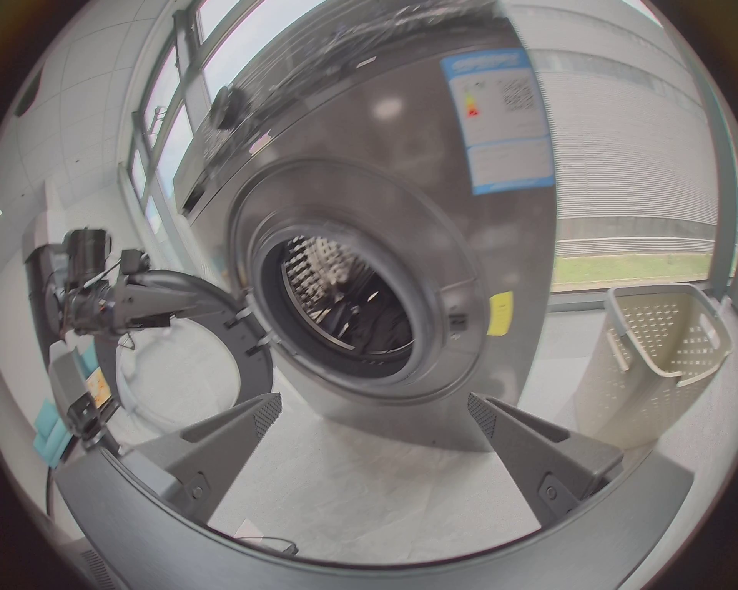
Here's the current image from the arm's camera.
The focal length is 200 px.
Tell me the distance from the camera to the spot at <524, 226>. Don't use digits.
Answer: Thirteen centimetres
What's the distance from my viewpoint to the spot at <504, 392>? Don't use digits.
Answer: Twenty-four centimetres
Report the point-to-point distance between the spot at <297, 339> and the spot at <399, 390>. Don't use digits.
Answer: Twenty-three centimetres
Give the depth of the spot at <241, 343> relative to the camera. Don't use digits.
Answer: Thirty-six centimetres
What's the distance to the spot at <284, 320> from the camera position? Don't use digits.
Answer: Thirty-nine centimetres
